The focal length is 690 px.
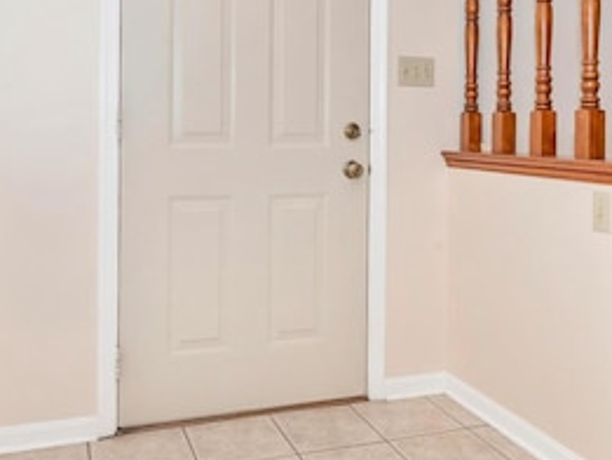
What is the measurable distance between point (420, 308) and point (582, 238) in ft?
2.97

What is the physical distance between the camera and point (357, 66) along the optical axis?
2729mm

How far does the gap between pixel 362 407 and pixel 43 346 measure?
1.23 metres

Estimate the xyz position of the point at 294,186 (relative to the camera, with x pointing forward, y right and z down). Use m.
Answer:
(2.72, -0.05, -0.19)

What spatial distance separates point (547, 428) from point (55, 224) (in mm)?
1805

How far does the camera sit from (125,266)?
2544mm

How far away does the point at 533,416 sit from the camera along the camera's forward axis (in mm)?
2522

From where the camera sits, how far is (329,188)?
2.77 metres

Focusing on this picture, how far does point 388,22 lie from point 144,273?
1.36m

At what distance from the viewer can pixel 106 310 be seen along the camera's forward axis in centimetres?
252

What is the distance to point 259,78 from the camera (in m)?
2.60

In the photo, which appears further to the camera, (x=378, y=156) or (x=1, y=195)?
(x=378, y=156)

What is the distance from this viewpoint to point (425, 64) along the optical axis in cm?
281

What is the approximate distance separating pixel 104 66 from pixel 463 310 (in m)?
1.70

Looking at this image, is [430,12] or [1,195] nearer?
[1,195]

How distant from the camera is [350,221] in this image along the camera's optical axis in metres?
2.82

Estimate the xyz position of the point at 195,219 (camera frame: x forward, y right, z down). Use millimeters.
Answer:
(2610, -417, -56)

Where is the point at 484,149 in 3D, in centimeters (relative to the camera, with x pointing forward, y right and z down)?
(290, 74, -36)

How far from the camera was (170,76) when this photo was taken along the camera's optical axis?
249 centimetres

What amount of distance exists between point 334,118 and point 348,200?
13.3 inches
